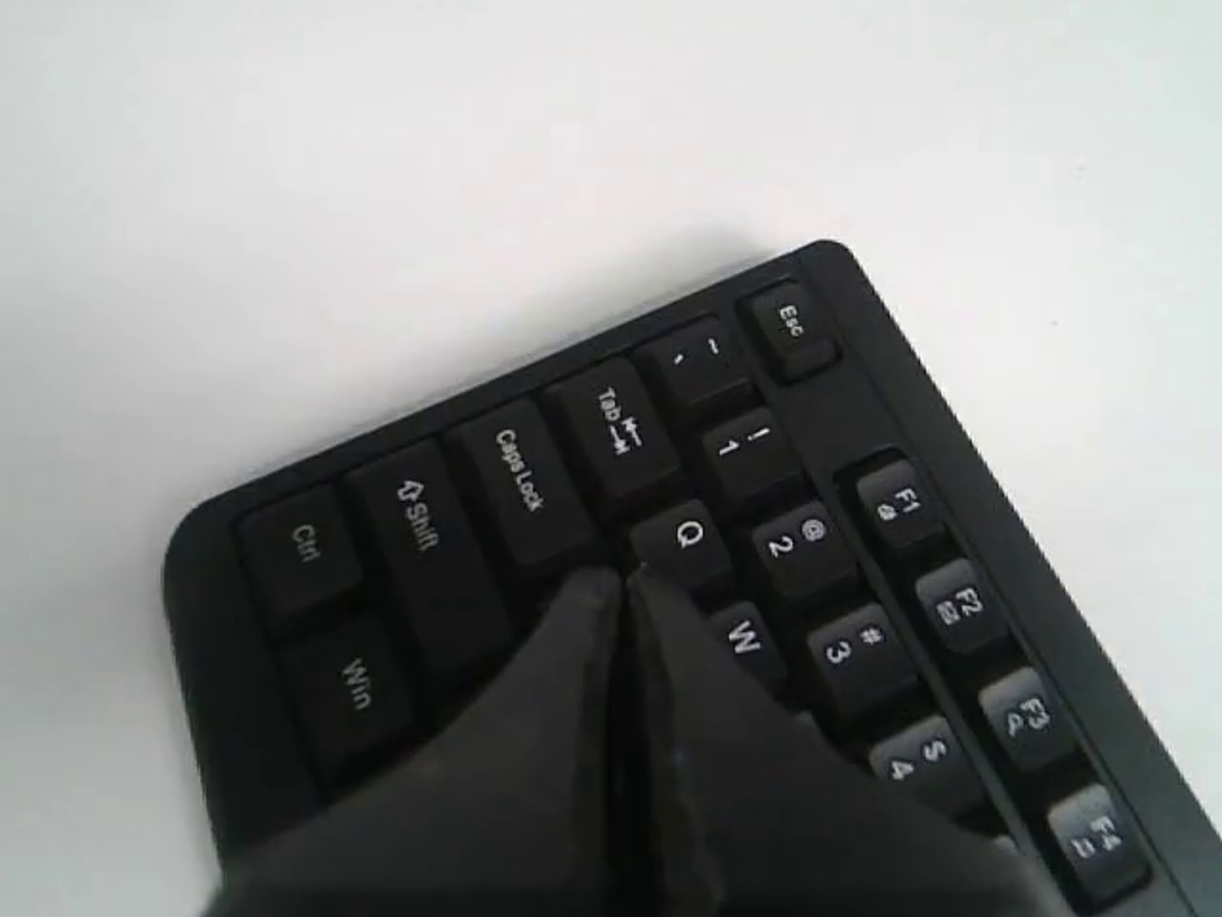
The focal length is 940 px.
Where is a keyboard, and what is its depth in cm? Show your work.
Pixel: (753, 440)
Edges: (176, 532), (1059, 584)
Apparent size = √((1059 - 176)² + (584 - 532)²) = 885 px
Actual size ≈ 15.0 cm
Distance = focal length · actual size / apparent size = 940 · 15.0 / 885 = 15.9 cm
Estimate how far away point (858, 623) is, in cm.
15.4
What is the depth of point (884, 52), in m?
0.225
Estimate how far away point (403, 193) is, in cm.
20.3
